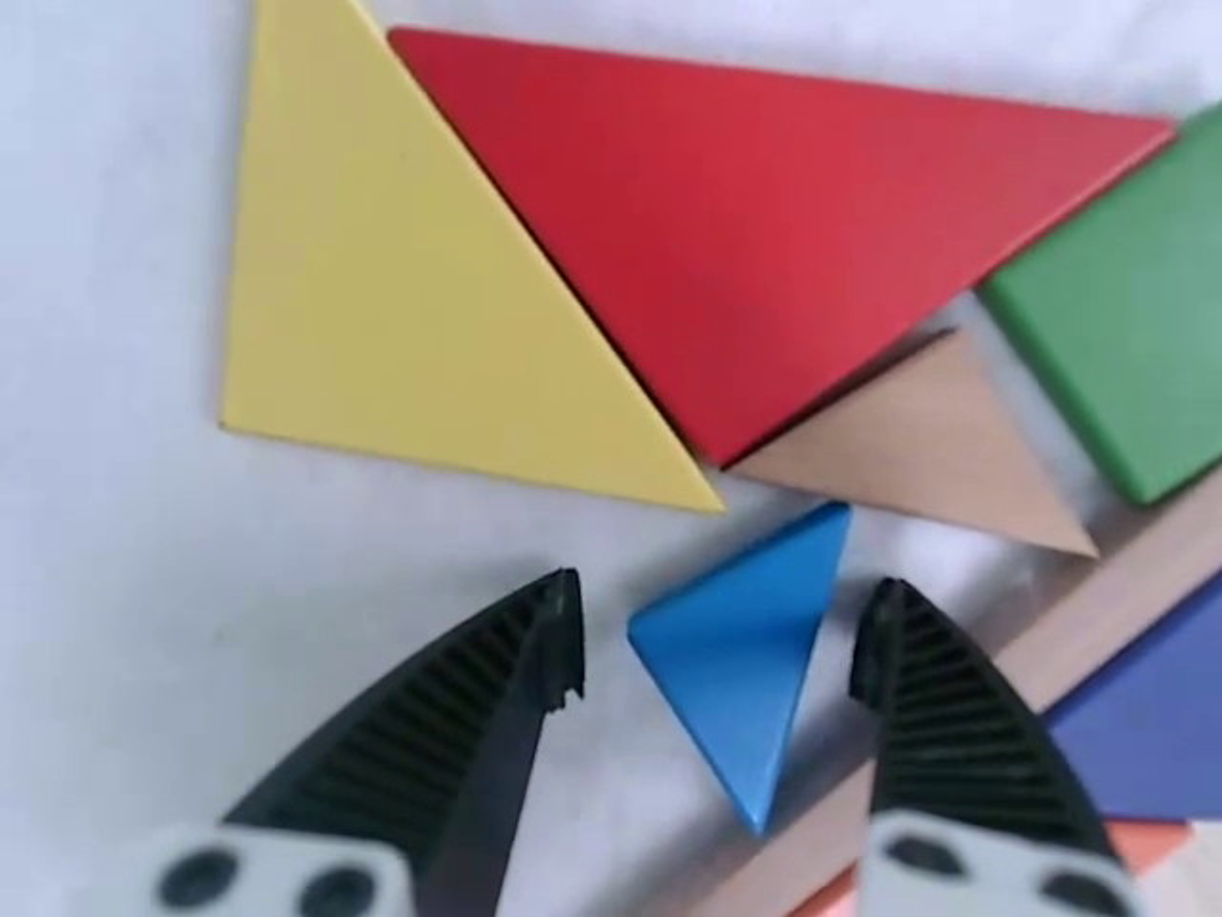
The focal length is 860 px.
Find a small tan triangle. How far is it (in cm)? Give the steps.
Pixel: (917, 449)
Edge pixels: (913, 514), (955, 332)
Size in the image = sqrt((955 - 913)^2 + (514 - 332)^2) = 187 px
Physical size: about 2.3 cm
Distance from the camera = focal length * physical size / size in the image = 860 * 2.3 / 187 = 10.6 cm
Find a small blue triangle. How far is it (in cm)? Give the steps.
Pixel: (755, 640)
Edge pixels: (629, 621), (805, 670)
Size in the image = sqrt((805 - 629)^2 + (670 - 621)^2) = 183 px
Physical size: about 2.4 cm
Distance from the camera = focal length * physical size / size in the image = 860 * 2.4 / 183 = 11.3 cm
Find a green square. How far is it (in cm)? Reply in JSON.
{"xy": [1127, 325], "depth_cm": 10.1}
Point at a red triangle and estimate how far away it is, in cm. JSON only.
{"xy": [764, 213], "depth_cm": 10.2}
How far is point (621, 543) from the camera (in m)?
0.118
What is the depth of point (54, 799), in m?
0.134
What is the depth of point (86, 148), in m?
0.110
